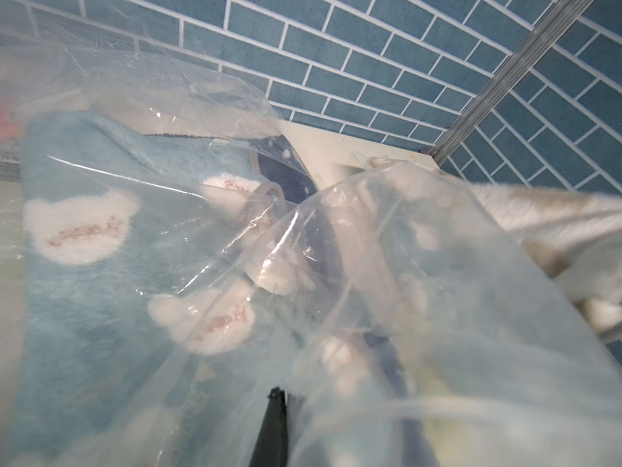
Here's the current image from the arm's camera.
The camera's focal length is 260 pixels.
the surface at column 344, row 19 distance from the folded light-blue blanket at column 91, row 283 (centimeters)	48.1
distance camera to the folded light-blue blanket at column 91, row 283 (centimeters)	14.7
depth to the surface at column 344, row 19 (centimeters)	43.1
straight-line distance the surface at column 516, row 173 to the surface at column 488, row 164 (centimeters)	5.9
